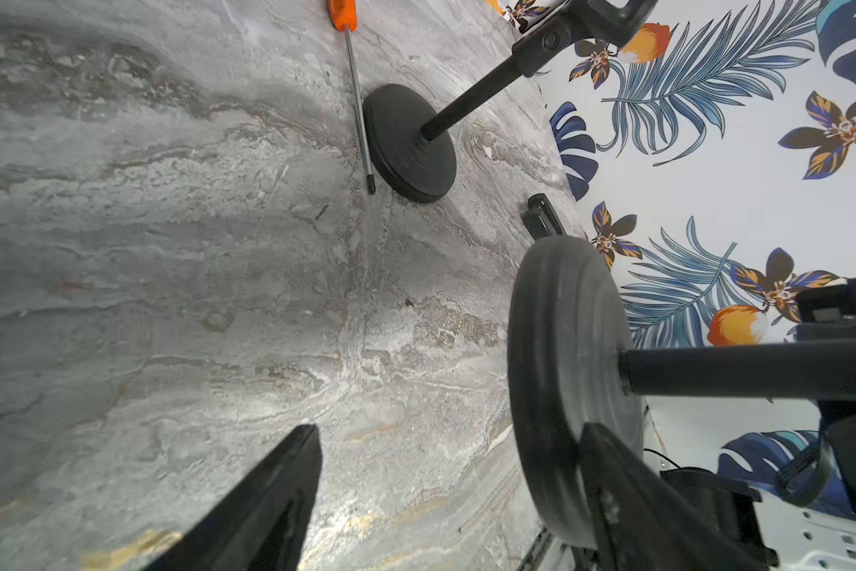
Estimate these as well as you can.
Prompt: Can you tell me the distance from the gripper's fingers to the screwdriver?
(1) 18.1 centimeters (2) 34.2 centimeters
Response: (2) 34.2 centimeters

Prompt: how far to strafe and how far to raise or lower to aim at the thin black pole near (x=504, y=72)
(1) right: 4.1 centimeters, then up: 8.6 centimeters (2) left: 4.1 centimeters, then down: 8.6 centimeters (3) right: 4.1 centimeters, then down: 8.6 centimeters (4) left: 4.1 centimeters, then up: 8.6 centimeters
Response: (1) right: 4.1 centimeters, then up: 8.6 centimeters

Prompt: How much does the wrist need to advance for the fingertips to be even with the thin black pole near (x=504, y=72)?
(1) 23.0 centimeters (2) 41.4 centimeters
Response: (1) 23.0 centimeters

